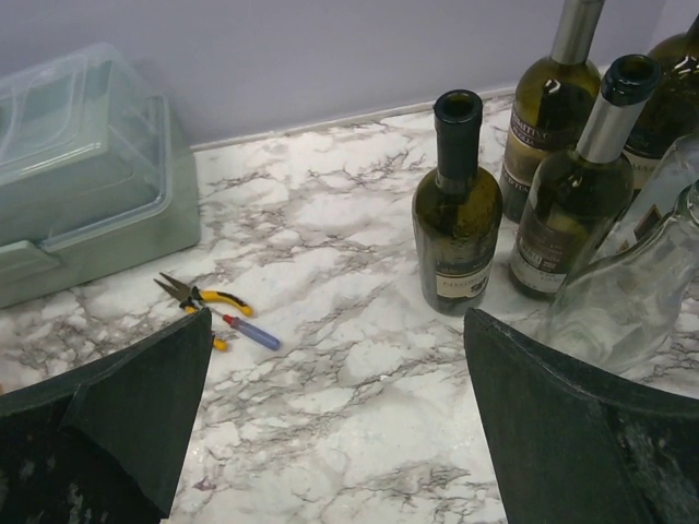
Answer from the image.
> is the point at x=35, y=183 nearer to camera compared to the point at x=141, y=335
yes
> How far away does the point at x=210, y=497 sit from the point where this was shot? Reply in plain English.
18.3 inches from the camera.
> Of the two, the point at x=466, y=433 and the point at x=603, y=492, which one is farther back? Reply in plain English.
The point at x=466, y=433 is deeper.
